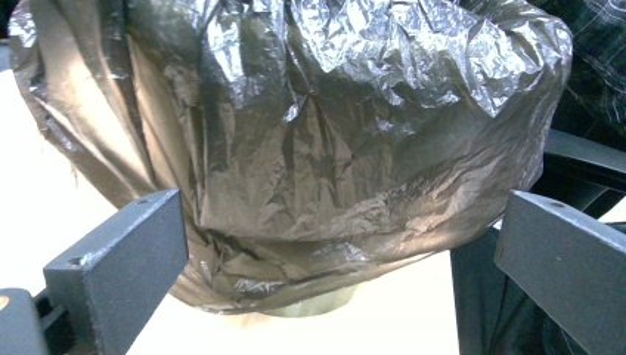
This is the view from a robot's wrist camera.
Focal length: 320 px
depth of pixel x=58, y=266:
5 centimetres.
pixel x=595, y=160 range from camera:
43 centimetres.
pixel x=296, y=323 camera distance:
23 centimetres.
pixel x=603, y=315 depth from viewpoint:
6 centimetres.
